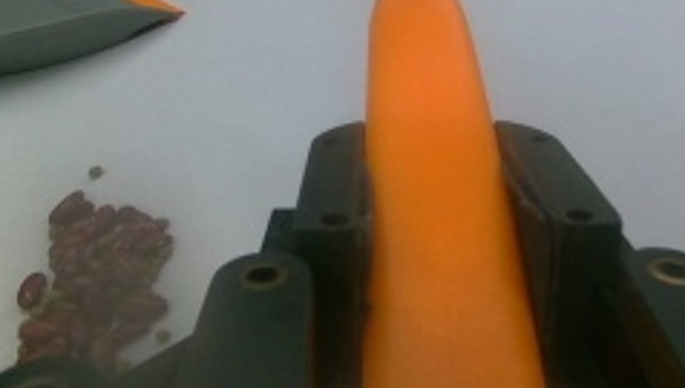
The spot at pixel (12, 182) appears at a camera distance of 27.0 centimeters.
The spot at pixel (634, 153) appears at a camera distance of 24.3 centimeters.
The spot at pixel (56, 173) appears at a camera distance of 27.1 centimeters.
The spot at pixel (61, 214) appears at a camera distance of 25.2 centimeters.
